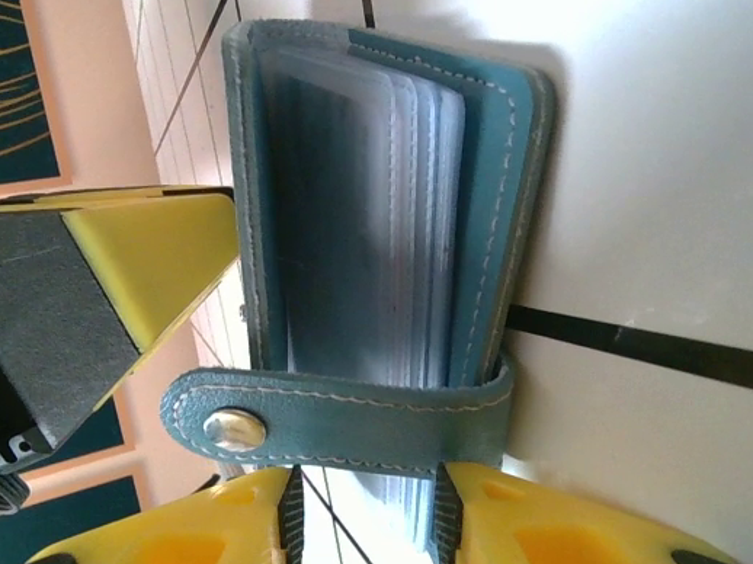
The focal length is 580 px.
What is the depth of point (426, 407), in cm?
8.5
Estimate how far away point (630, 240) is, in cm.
6.4
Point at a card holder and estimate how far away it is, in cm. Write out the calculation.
Location: (336, 415)
Edge pixels: (327, 464), (389, 37)
Size in pixels = √((389 − 327)² + (464 − 37)²) = 431 px
Actual size ≈ 6.8 cm
Depth = focal length × actual size / size in pixels = 580 × 6.8 / 431 = 9.2 cm
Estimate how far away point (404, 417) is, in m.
0.086
